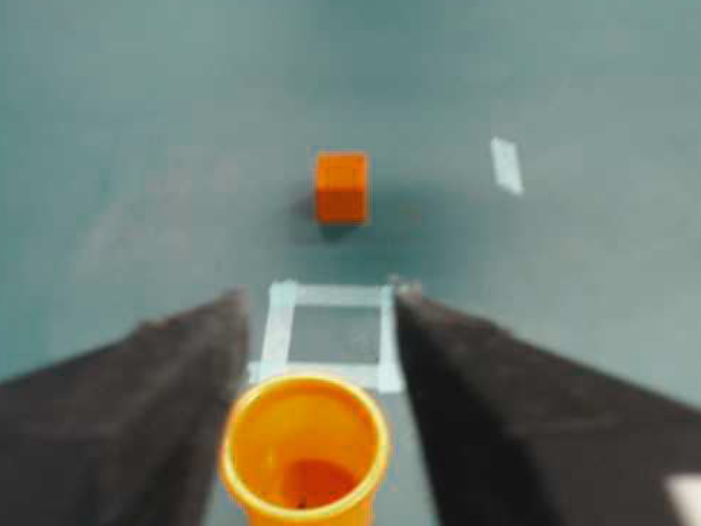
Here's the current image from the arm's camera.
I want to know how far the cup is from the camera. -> Approximately 0.356 m.
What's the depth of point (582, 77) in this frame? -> Approximately 0.541 m.
